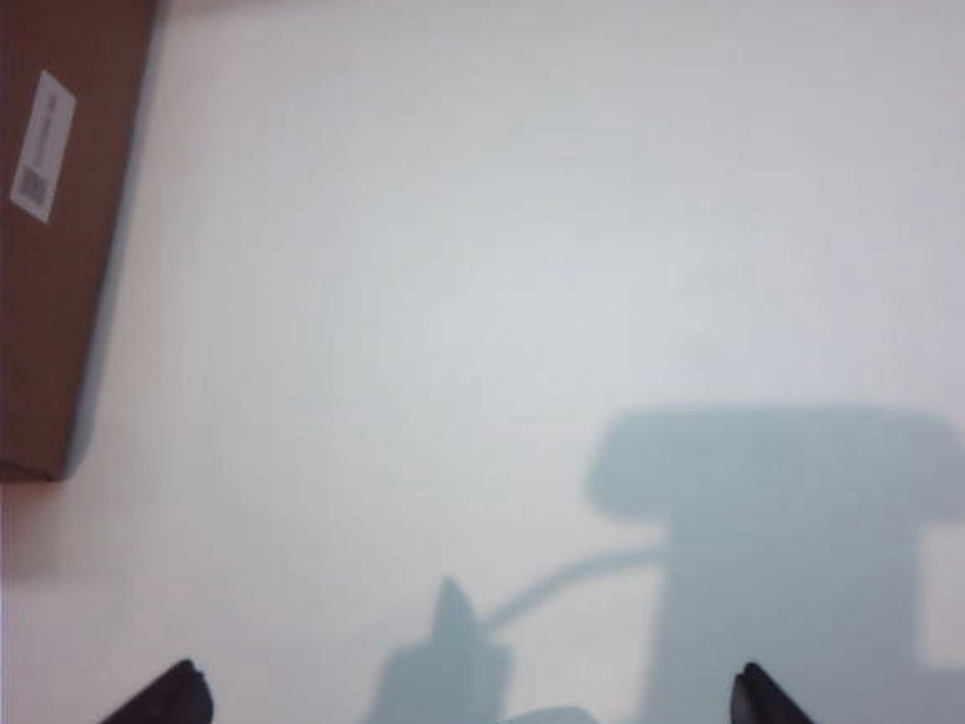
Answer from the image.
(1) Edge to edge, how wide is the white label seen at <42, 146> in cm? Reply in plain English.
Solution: Approximately 1.2cm.
